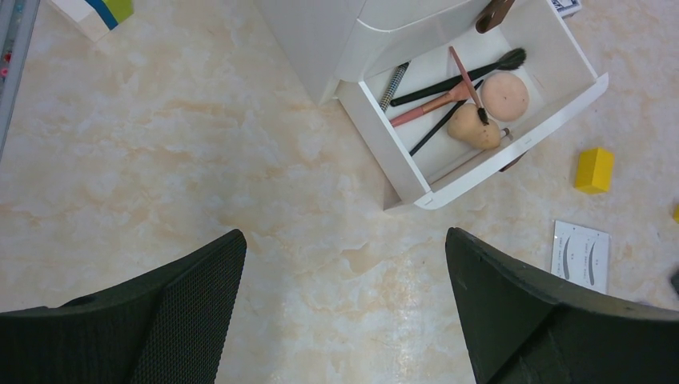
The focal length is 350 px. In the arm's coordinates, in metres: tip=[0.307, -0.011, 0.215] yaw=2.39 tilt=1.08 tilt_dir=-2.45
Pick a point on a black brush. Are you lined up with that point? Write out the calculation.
Black brush: at (512, 60)
Going straight down, the gripper lands at: (298, 251)
Error right in the picture ≈ 0.235 m
Error up in the picture ≈ 0.217 m
Picture right, in the arm's axes = (cos(yaw), sin(yaw)) = (cos(2.39), sin(2.39)) = (-0.731, 0.683)
Picture up, in the arm's axes = (-sin(yaw), cos(yaw)) = (-0.683, -0.731)
Move = error right * picture right + error up * picture up = 0.235 * (-0.731, 0.683) + 0.217 * (-0.683, -0.731) = (-0.320, 0.002) m
Target = tip + move = (0.307, -0.011) + (-0.320, 0.002) = (-0.013, -0.009) m
Length of the move = sqrt((-0.320)^2 + 0.002^2) = 0.320 m
Lined up (within 0.02 m)? 0.320 >= 0.02, so no
